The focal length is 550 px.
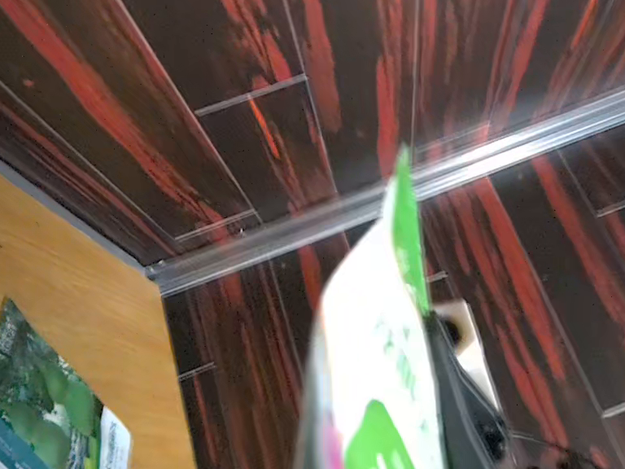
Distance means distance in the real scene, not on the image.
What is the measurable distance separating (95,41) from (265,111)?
0.17 meters

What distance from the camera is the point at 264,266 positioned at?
781 mm

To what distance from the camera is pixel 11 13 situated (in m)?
0.38

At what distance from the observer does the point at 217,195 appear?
66.4cm

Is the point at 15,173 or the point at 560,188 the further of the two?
the point at 560,188

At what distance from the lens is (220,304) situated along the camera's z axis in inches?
30.48

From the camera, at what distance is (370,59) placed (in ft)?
1.72

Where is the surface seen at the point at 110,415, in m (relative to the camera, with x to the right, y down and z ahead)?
(-0.176, 0.151, 0.496)

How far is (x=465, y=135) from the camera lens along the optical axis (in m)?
0.72

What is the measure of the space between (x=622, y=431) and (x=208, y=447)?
1.665 ft

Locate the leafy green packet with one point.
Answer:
[48, 405]

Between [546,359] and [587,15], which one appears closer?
[587,15]

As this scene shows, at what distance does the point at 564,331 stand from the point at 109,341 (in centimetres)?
52.8

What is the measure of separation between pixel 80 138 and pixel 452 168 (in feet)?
1.55

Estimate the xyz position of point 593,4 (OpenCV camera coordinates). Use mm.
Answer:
(292, -222, 551)

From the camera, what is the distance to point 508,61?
59.5cm

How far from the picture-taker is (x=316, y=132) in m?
0.61

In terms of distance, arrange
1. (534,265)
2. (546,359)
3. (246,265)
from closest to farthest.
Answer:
(546,359) < (534,265) < (246,265)
